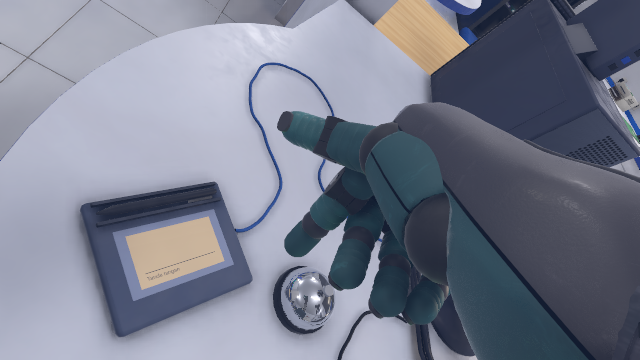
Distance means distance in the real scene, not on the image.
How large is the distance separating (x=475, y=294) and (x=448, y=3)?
1900 mm

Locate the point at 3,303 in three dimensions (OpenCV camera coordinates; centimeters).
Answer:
(-27.1, 10.6, 30.8)

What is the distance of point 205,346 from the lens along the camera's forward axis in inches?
15.41

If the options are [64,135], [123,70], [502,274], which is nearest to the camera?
[502,274]

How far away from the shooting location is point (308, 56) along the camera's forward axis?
74.4 cm

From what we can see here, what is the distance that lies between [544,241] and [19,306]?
405mm

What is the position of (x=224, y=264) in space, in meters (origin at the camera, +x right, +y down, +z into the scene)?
(-0.114, 0.101, 0.429)

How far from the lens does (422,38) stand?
1338mm

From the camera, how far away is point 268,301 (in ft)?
1.506

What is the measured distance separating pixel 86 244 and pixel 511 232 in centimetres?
40.8

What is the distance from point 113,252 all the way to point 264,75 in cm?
39.1

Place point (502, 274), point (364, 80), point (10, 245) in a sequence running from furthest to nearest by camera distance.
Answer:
point (364, 80) → point (10, 245) → point (502, 274)

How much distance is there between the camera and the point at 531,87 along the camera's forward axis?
73.7 cm

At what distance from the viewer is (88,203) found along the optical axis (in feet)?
1.209

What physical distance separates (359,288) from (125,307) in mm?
332

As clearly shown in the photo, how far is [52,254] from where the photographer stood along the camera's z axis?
34.3 cm

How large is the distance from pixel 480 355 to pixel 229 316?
40.0 cm

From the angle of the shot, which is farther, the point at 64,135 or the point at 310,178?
the point at 310,178

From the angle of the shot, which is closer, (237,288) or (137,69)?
(237,288)

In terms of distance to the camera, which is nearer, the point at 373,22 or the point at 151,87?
the point at 151,87

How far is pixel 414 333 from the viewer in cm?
59.5

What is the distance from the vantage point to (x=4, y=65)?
108.1 cm

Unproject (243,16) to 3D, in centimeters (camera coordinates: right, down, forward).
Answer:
(-39.8, -85.0, 187.2)
